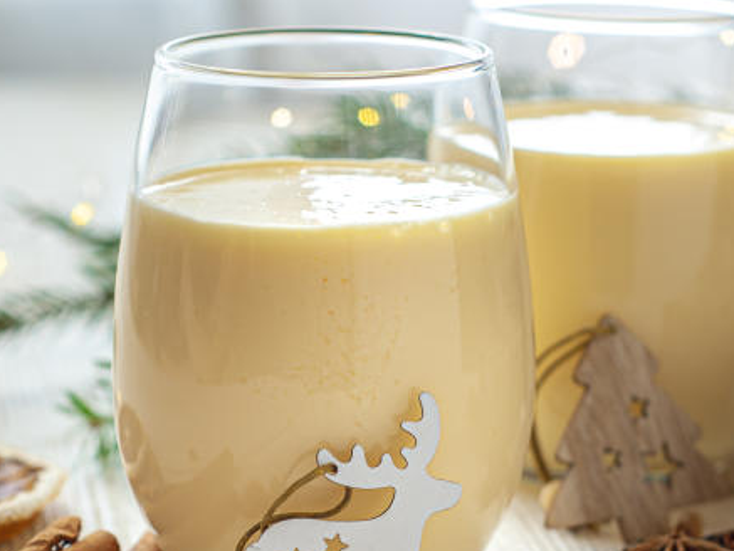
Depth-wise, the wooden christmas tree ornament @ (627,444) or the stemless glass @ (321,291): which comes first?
the stemless glass
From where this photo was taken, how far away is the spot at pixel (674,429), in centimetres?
52.5 centimetres
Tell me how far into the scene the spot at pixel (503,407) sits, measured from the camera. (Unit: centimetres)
47.2 centimetres
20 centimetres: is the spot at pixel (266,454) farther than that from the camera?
yes
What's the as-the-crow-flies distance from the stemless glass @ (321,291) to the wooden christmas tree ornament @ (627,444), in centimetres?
10.1 centimetres
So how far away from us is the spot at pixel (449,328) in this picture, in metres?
0.459 metres
